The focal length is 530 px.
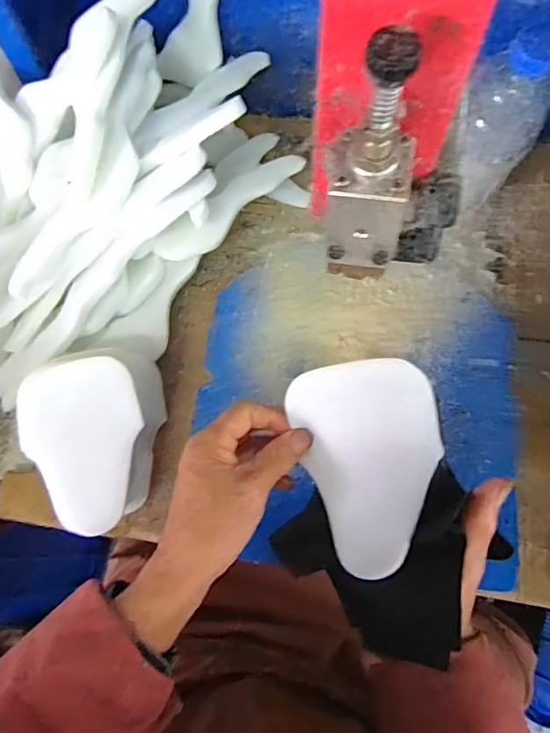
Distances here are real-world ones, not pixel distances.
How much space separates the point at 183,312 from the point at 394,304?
218mm

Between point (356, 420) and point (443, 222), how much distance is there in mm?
152

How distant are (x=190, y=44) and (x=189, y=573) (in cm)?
49.5

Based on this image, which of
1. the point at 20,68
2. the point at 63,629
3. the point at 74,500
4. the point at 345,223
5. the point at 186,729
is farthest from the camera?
the point at 20,68

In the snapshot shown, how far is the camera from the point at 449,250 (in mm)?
568

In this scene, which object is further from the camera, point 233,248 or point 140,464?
point 233,248

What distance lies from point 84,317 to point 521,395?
0.424m

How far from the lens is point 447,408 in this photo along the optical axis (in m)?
0.516

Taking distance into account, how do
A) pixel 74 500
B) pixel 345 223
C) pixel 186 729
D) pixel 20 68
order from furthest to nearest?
pixel 20 68, pixel 74 500, pixel 186 729, pixel 345 223

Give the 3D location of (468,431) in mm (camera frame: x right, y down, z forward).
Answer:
(182, 60, 510)

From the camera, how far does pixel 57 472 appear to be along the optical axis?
0.443m

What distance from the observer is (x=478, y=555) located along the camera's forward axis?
0.326 meters

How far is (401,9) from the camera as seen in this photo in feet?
0.595

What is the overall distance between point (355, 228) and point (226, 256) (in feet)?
1.100

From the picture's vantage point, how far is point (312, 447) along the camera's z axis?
38.3cm

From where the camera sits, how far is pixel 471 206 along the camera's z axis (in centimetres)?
57.5

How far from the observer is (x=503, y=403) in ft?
1.690

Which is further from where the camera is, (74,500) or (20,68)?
(20,68)

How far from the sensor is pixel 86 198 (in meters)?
0.457

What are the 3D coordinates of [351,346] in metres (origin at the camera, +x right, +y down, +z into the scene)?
(0.076, -0.021, 0.533)

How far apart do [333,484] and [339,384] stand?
70 millimetres

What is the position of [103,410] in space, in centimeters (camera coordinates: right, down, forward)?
(-14.4, 3.7, 44.8)

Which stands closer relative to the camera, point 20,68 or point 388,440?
point 388,440
